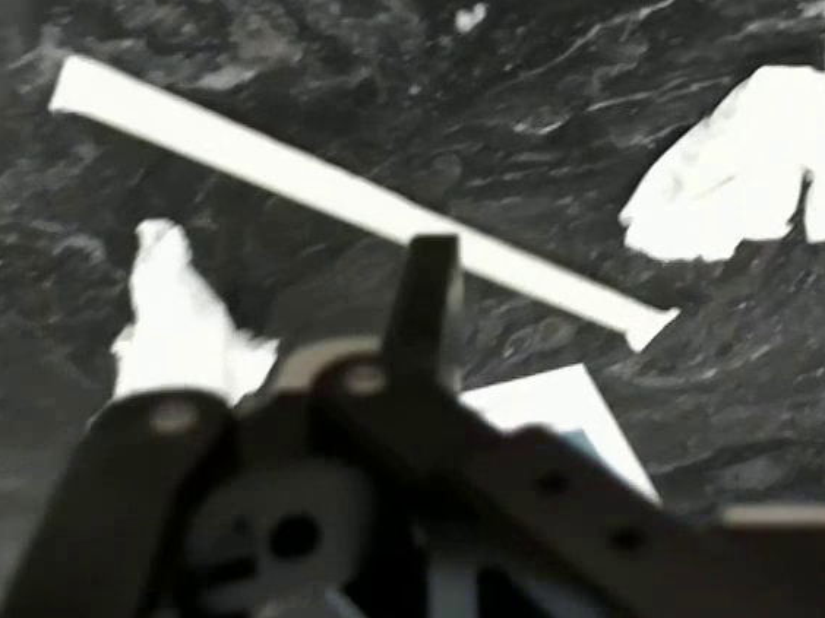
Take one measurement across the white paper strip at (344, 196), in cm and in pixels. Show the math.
True size: about 25.9 cm
Edge pixels: (59, 79), (662, 327)
Apparent size = sqrt((662 - 59)^2 + (327 - 79)^2) = 652 px
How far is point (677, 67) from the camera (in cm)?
36.7
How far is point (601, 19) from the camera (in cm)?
35.1
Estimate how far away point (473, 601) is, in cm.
9.8
